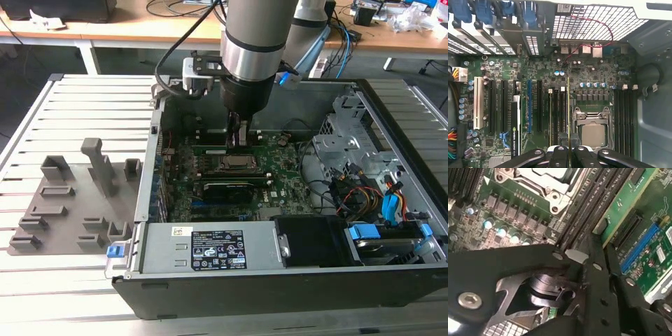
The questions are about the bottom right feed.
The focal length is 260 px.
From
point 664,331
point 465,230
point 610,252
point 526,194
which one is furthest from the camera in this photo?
point 465,230

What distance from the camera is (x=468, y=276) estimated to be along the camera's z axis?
0.08 meters

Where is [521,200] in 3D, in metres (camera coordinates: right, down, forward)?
(-0.035, -0.047, 0.246)

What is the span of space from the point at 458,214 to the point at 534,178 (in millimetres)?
89

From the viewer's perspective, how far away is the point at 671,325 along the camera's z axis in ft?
0.36

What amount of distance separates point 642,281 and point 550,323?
0.14 m

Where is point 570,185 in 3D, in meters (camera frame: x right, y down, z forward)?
(0.009, -0.057, 0.228)

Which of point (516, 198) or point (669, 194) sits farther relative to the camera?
point (516, 198)

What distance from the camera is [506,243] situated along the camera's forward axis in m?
0.27

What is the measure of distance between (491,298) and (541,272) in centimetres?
3.2

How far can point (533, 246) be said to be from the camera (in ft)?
0.38

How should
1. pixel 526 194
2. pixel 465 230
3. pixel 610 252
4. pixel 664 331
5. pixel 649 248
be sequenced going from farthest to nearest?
pixel 465 230
pixel 526 194
pixel 649 248
pixel 610 252
pixel 664 331

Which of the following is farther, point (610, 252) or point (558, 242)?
point (558, 242)

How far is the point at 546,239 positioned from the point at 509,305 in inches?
6.26

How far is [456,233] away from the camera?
27.6cm

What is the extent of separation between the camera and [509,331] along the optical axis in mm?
260

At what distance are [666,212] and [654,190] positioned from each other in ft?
0.07

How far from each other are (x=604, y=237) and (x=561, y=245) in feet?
0.31

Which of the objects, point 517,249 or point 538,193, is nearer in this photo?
point 517,249

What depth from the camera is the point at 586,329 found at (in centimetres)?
7.8

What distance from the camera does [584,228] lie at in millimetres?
245

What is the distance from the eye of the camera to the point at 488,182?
0.24 m

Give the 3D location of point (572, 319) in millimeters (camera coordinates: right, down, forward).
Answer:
(4, 23, 90)
